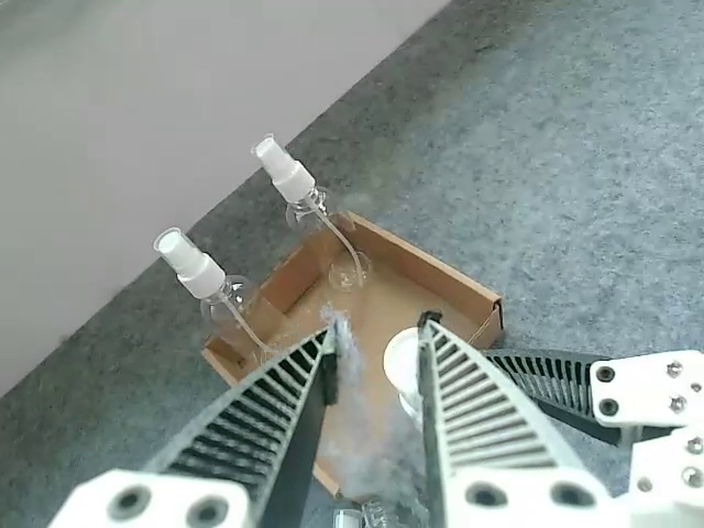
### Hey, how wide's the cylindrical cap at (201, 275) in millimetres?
18

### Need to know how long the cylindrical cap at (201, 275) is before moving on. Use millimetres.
45

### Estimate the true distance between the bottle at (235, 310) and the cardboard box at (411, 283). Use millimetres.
138

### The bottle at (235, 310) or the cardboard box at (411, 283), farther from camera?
cardboard box

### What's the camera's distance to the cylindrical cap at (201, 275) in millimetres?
286

